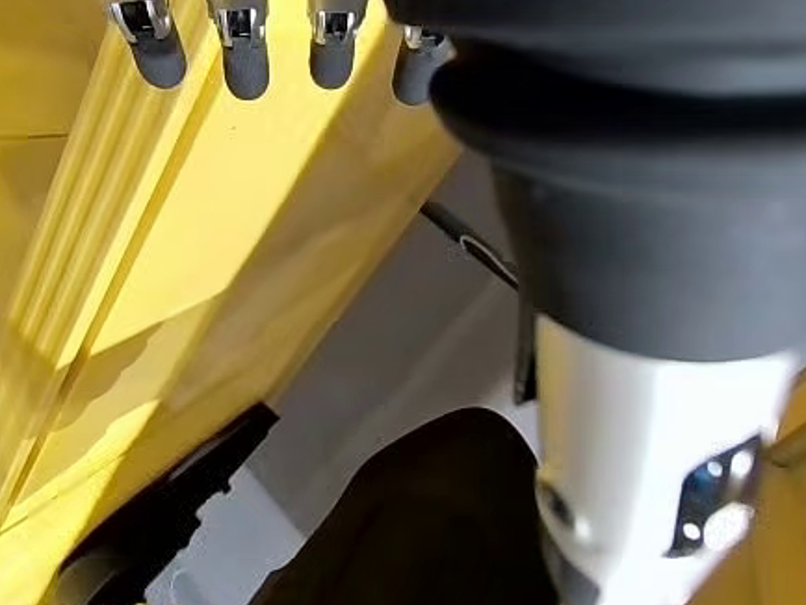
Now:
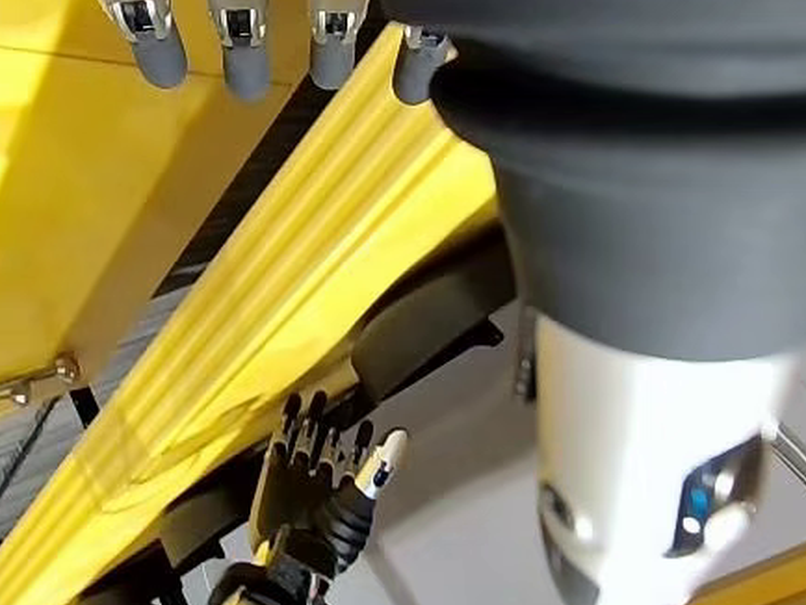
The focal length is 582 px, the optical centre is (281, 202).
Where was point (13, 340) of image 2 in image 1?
out of view
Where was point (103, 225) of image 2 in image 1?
out of view
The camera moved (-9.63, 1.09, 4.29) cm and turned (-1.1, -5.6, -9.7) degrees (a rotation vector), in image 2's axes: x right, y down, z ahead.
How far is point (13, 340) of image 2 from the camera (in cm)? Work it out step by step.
In image 1: out of view, so can't triangulate
Depth ≈ 83.9 cm
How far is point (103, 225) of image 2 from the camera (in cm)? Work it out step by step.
In image 1: out of view, so can't triangulate
Depth ≈ 75.8 cm
